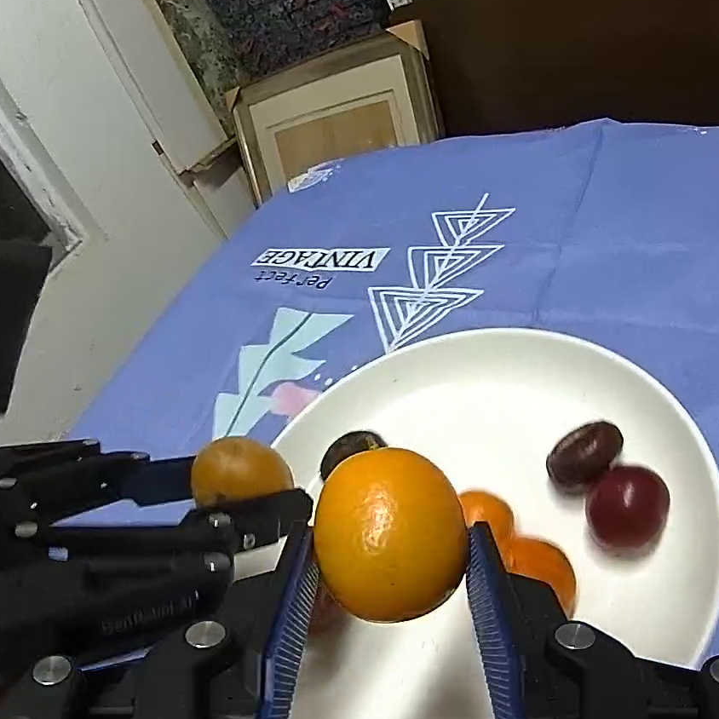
**Question:** Using only one horizontal arrow key, which one, right or left, walks a crosshair from the small orange near column 538, row 560 onto the larger orange near column 387, row 517?
**Answer:** Left

**Question:** If this photo were mirrored left-to-right, would the larger orange near column 387, row 517 then appear to the left of the red fruit near column 628, row 502?
**Answer:** No

**Question:** If the image centre were the origin and the x-axis pointed left, would the small orange near column 538, row 560's x value be positive or negative?
**Answer:** Negative

